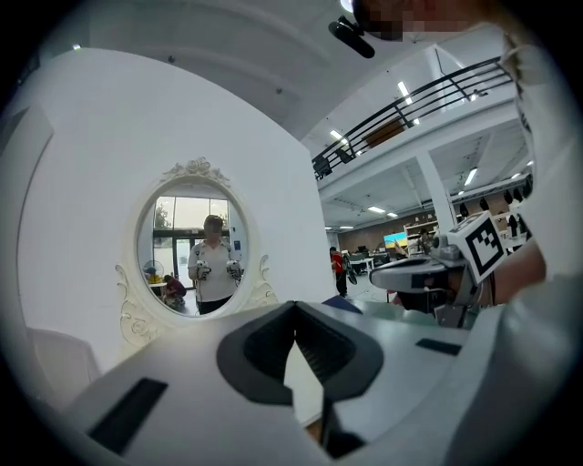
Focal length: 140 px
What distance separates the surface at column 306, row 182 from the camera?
around 94 cm
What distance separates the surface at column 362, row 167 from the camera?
around 224 cm
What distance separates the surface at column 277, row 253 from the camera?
around 67 cm
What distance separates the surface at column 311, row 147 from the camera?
around 430 cm
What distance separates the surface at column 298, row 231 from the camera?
around 79 cm
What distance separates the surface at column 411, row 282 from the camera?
around 13 cm
